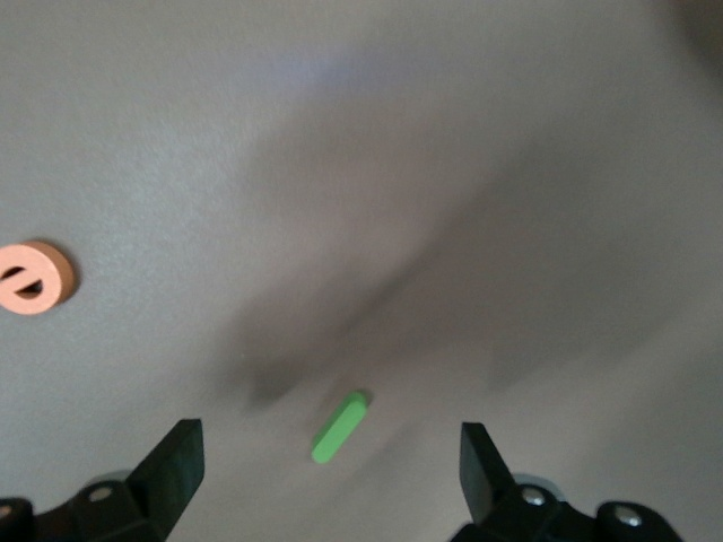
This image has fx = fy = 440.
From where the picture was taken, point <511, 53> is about 0.153 m away.
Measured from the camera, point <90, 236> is 0.158 m away.
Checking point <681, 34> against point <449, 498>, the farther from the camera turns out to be point <449, 498>.
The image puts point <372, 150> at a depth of 0.157 m.
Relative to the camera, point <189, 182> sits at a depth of 0.156 m.
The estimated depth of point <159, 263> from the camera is 0.162 m.
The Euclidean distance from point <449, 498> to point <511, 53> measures 0.184 m.
